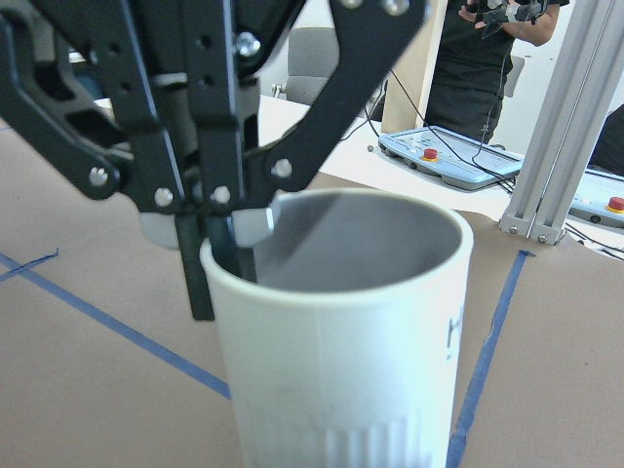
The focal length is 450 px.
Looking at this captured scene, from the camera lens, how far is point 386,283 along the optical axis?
15.5 centimetres

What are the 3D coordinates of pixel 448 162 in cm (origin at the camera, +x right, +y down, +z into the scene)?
(29.3, -15.3, 98.2)

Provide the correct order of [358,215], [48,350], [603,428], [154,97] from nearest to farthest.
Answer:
[154,97]
[358,215]
[603,428]
[48,350]

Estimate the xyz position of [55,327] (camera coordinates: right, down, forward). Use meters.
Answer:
(-0.207, 0.076, 0.361)

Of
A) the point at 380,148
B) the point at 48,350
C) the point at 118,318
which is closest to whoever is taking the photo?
the point at 48,350

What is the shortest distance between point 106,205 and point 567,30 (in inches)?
21.18

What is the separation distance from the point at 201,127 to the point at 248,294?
0.045 metres

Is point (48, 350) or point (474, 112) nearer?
point (48, 350)

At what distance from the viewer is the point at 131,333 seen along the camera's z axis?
362 millimetres

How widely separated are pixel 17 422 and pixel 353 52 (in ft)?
1.035

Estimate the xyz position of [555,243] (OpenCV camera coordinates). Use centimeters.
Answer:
(28.5, 1.3, 53.1)

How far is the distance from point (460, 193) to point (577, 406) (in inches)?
24.60

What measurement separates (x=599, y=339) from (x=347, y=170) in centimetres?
65.4

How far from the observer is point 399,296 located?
0.099 meters

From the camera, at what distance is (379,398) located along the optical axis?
0.110m

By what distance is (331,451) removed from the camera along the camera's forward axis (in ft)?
0.374

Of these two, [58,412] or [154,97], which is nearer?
[154,97]

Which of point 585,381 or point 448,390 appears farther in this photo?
point 585,381

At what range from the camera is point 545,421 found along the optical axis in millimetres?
318

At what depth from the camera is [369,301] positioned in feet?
0.317

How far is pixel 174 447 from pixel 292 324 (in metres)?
0.228

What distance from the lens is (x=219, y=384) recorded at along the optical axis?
0.325 meters

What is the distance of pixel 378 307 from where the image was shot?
0.321 ft
